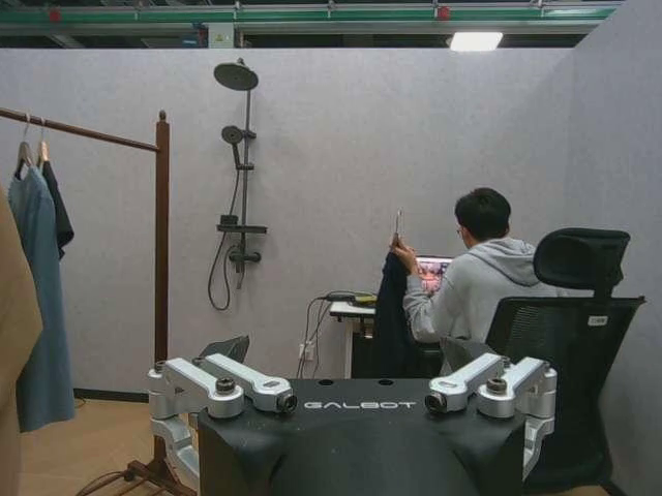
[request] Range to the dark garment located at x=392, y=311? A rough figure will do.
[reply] roughly 1.5 m
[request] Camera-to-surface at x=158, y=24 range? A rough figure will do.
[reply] roughly 4.1 m
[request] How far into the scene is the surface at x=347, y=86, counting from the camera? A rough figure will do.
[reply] roughly 2.3 m
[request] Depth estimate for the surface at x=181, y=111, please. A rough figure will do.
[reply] roughly 2.4 m
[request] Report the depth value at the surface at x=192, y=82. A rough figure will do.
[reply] roughly 2.4 m
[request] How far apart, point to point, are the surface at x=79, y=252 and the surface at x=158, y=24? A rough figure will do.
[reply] roughly 2.8 m
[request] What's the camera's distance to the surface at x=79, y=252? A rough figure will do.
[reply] roughly 2.5 m
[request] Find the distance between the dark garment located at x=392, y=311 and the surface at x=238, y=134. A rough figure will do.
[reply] roughly 1.3 m
